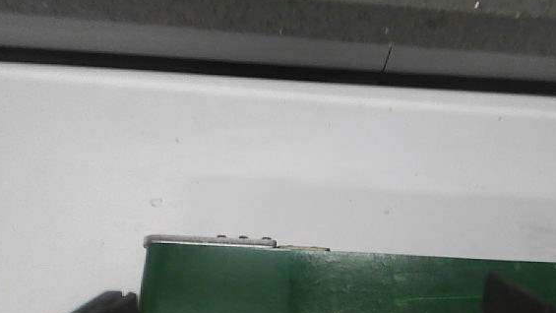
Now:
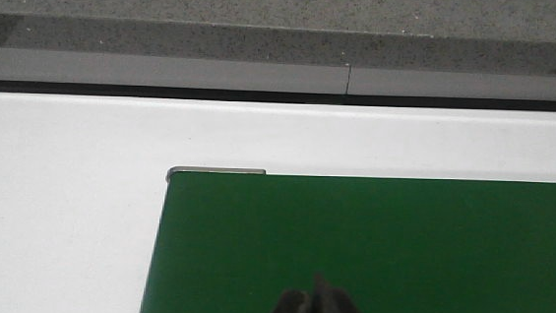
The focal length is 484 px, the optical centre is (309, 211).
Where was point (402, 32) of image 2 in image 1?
[476, 7]
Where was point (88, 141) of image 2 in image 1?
[41, 141]
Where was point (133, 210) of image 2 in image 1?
[103, 251]
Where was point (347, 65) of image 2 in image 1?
[390, 43]
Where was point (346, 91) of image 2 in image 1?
[383, 69]
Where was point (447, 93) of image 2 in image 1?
[518, 76]
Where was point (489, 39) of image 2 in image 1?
out of view
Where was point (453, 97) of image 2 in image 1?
[524, 80]
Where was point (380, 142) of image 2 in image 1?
[424, 148]
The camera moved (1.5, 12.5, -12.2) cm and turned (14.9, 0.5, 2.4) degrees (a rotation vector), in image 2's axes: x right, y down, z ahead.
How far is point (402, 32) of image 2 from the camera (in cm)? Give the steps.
Match in image 1: (476, 7)
Lens distortion: small
With the camera's turn undone = (476, 7) rotated by (-14.9, -0.5, -2.4) degrees = (454, 138)
Disparity in y = 138 - 32 = 106 px
Pixels from centre = 138 - 211 = -73 px
Depth = (focal length * move down - pixels from centre * move ahead) / disparity = (484 * 12.5 - (-73) * (-12.2)) / 106 = (6050 - 890.6) / 106 = 5159.4 / 106 = 48.7 cm
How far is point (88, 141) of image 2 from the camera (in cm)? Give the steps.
Match in image 1: (41, 141)
Lens distortion: small
With the camera's turn undone = (41, 141) rotated by (-14.9, -0.5, -2.4) degrees = (36, 279)
Disparity in y = 279 - 141 = 138 px
Pixels from centre = 279 - 211 = 68 px
Depth = (focal length * move down - pixels from centre * move ahead) / disparity = (484 * 12.5 - 68 * (-12.2)) / 138 = (6050 - (-829.6)) / 138 = 6879.6 / 138 = 49.9 cm
